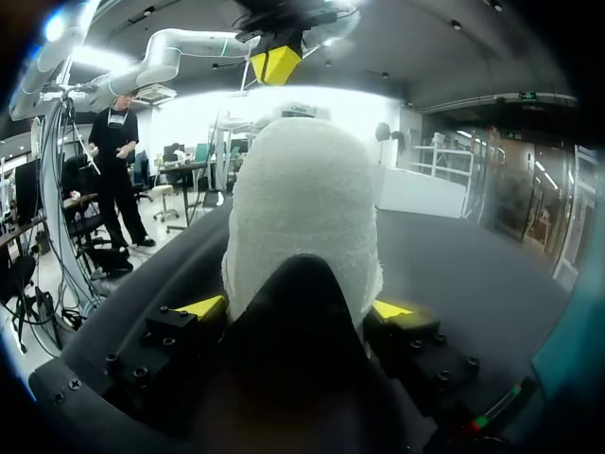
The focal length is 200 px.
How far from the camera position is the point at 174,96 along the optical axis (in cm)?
351.9

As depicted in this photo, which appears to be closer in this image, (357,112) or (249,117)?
(249,117)

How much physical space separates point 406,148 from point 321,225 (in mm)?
5416

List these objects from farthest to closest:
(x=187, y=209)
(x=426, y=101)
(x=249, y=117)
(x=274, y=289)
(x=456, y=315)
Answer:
(x=426, y=101), (x=187, y=209), (x=249, y=117), (x=456, y=315), (x=274, y=289)

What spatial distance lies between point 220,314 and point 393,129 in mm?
5383

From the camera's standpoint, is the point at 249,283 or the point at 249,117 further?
the point at 249,117

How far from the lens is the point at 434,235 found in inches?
11.69

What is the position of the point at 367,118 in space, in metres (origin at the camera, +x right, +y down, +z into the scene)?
(1.723, -2.673, 4.072)

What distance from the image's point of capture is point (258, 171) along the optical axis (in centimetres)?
6.8

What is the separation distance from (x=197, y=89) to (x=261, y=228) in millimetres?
5472

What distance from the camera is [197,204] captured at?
1994 millimetres

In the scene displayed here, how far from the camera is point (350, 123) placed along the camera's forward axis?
4130 mm

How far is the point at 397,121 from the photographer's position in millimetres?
4036

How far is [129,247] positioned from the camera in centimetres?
160.8

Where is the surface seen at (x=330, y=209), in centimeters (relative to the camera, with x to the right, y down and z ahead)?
(1.2, -0.7, 6.8)

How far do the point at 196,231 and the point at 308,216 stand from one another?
24.6 cm

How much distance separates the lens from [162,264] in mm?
176

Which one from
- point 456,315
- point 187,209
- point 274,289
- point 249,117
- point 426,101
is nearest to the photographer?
point 274,289

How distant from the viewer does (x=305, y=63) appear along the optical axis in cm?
345.5

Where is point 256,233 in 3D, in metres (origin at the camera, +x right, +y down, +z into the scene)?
(-0.014, 0.001, 0.070)

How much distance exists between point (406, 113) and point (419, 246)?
541.3 centimetres

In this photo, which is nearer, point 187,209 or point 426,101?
point 187,209

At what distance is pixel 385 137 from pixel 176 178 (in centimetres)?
446.8
